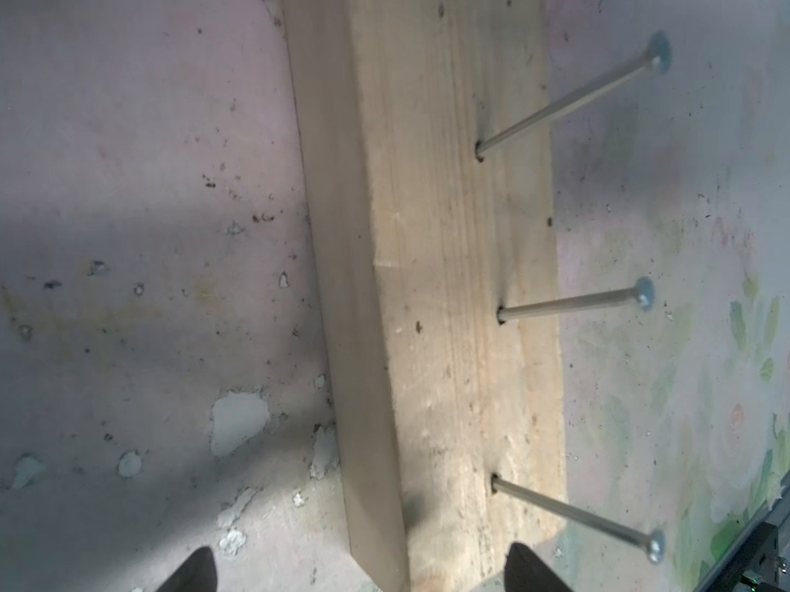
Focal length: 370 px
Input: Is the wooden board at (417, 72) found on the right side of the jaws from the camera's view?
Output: yes
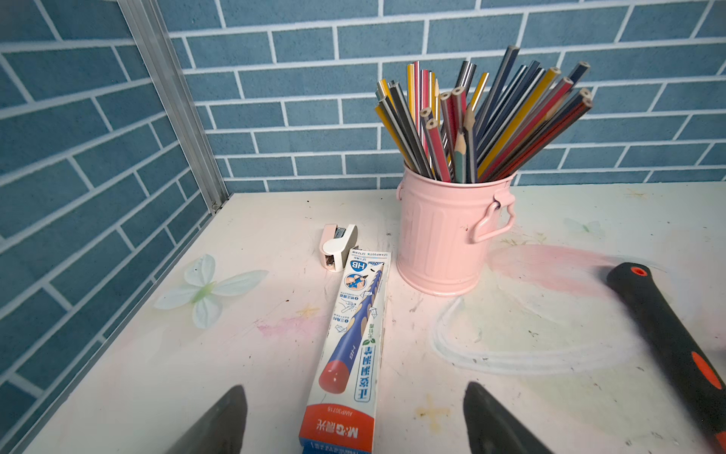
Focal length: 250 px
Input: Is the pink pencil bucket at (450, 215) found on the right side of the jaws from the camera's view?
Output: yes
